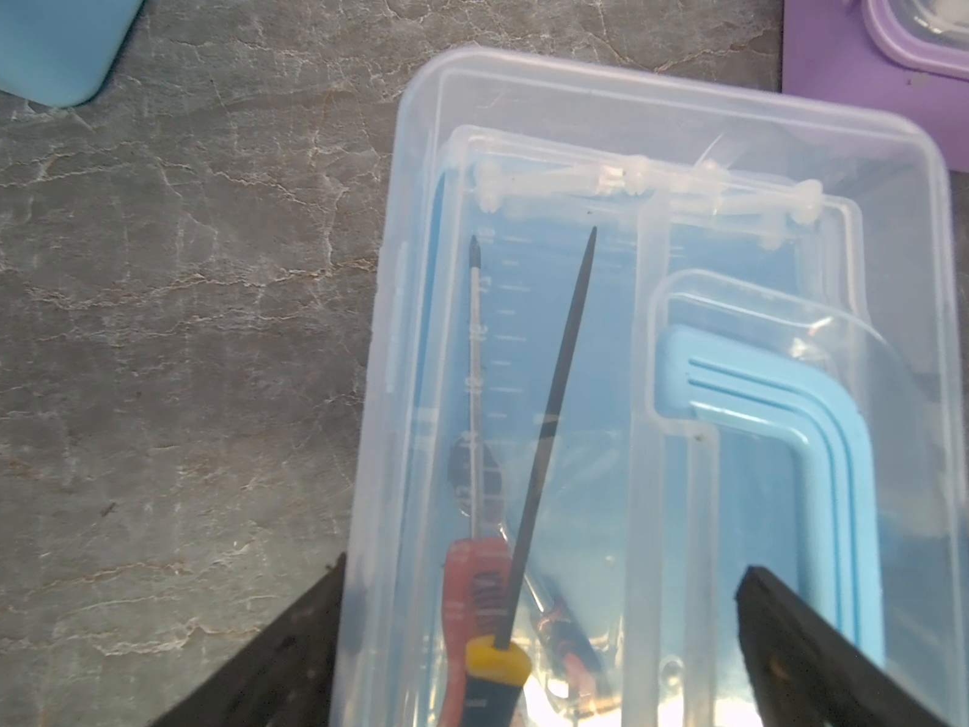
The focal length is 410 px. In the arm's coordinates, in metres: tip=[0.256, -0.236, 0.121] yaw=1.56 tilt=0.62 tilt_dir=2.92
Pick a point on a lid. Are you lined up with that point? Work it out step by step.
Lid: pixel (941, 41)
Going straight down, the gripper lands at: (501, 503)
Offset right in the image ≈ 0.183 m
Offset up in the image ≈ 0.188 m
Image right, in the arm's axes = (cos(yaw), sin(yaw)) = (cos(1.56), sin(1.56)) = (0.011, 1.000)
Image up, in the arm's axes = (-sin(yaw), cos(yaw)) = (-1.000, 0.011)
Move = offset right · image right + offset up · image up = 0.183 · (0.011, 1.000) + 0.188 · (-1.000, 0.011) = (-0.186, 0.185) m
Goal = tip + move = (0.256, -0.236) + (-0.186, 0.185) = (0.070, -0.051) m
Distance to move = √((-0.186)² + 0.185²) = 0.262 m
Lined up (within 0.02 m)? 0.262 ≥ 0.02, so no
